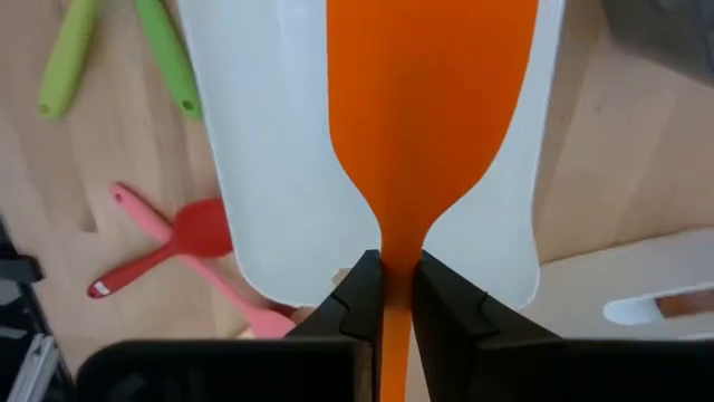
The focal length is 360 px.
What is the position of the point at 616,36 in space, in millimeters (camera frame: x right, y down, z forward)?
(127, -81, 175)

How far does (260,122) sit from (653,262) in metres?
0.236

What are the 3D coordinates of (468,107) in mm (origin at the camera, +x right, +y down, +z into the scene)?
(22, -19, 74)

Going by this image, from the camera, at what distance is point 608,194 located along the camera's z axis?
0.210m

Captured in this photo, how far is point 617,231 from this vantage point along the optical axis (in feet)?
0.718

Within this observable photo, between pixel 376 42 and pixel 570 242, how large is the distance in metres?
0.212

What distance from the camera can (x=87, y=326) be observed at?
0.348 metres

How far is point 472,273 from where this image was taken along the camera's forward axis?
0.554 ft

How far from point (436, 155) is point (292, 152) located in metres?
0.162

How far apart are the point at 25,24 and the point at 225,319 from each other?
24.8 cm

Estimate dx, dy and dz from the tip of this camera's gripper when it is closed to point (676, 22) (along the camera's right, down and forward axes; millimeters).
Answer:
(96, -78, 10)

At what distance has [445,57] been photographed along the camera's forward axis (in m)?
0.070

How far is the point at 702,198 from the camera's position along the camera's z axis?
0.202 meters

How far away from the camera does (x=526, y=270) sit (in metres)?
0.154

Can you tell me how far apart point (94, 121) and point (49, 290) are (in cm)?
19.6

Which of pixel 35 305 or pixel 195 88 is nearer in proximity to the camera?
pixel 195 88

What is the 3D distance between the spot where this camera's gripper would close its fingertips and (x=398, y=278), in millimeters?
18

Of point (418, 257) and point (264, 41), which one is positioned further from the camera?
point (264, 41)

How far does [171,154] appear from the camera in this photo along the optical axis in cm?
24.7

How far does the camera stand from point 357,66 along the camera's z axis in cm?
7.4

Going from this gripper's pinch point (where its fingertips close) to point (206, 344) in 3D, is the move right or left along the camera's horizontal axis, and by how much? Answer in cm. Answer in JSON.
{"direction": "left", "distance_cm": 2.5}

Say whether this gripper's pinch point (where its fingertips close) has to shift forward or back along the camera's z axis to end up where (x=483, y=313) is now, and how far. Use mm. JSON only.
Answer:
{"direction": "back", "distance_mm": 44}

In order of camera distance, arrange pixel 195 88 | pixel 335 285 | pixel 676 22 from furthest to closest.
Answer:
1. pixel 195 88
2. pixel 335 285
3. pixel 676 22

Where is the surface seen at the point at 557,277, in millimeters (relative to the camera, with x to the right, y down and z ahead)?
(122, 46, 219)

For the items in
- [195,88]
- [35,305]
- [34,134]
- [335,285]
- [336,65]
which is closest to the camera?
[336,65]

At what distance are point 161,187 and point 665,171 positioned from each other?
321 millimetres

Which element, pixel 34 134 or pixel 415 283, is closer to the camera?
pixel 415 283
